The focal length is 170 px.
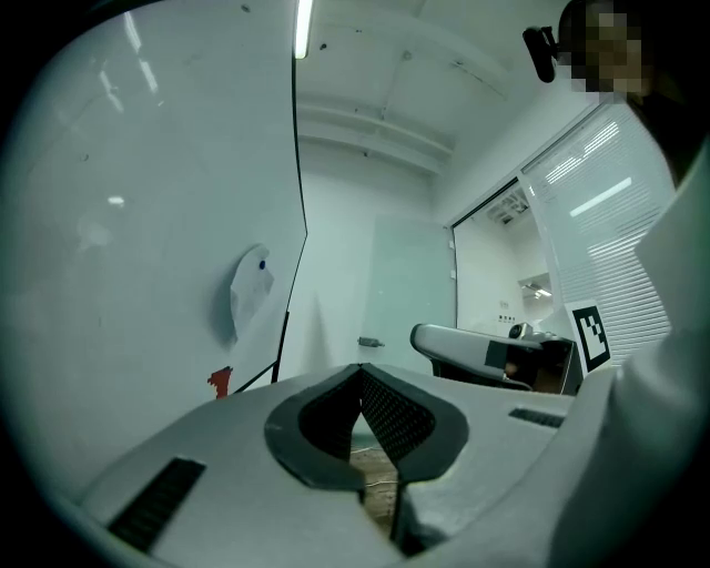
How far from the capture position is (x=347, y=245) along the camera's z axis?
1.743 m

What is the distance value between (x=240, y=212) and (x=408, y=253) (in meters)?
1.591

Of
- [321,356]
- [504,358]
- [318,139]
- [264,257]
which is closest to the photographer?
[504,358]

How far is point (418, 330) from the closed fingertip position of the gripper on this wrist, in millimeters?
55

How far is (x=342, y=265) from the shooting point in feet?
5.493

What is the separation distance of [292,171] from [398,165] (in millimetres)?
2402

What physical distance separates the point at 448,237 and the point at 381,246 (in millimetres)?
778

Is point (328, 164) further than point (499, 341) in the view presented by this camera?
Yes

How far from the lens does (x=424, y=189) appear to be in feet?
7.373

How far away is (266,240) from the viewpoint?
52.8 centimetres

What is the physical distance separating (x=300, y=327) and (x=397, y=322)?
904 mm

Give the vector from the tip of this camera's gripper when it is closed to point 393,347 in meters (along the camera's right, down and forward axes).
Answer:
(0.332, 0.550, 1.365)

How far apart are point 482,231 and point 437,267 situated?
66.19 inches

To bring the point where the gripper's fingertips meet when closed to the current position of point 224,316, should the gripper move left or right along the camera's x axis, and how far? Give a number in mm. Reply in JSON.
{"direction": "left", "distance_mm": 333}

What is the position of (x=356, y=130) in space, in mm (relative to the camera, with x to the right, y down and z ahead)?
(1, -2035, 1774)

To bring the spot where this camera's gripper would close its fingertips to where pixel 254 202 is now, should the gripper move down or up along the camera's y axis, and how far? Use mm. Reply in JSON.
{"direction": "up", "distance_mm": 268}

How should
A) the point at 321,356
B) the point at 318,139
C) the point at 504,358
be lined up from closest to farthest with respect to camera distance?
the point at 504,358
the point at 321,356
the point at 318,139

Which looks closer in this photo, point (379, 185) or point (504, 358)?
point (504, 358)

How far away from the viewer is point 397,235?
175.6cm

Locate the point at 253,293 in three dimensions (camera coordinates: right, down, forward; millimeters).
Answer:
(-337, 35, 497)

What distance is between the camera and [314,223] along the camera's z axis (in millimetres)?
1736

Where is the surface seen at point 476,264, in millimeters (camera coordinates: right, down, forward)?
(1774, -271, 2166)

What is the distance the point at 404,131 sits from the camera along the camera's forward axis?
1.659 metres

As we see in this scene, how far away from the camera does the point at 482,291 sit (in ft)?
6.784

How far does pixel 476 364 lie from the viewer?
10.3 centimetres

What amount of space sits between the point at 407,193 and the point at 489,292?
1.880 m

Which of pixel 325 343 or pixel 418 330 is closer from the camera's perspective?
pixel 418 330
